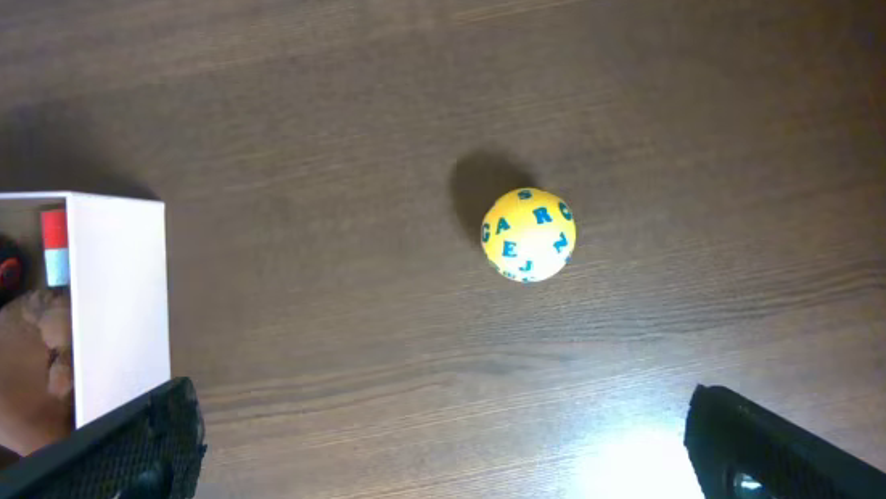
Question: How far is the ball laterally from where the fingertips are?
A) left 1.9 inches B) right 1.9 inches
Answer: B

Question: How far should the hand move laterally to line up with the brown plush?
A) right 10.7 inches B) left 10.7 inches
Answer: B

Question: Given the gripper's current pointing direction, how far ahead of the fingertips is the brown plush?
A) 7.1 inches B) 0.7 inches C) 3.3 inches D) 1.5 inches
Answer: A

Question: How far must you still advance to be level with the ball?
A) 9.3 inches B) 18.8 inches C) 77.9 inches D) 38.3 inches
Answer: A

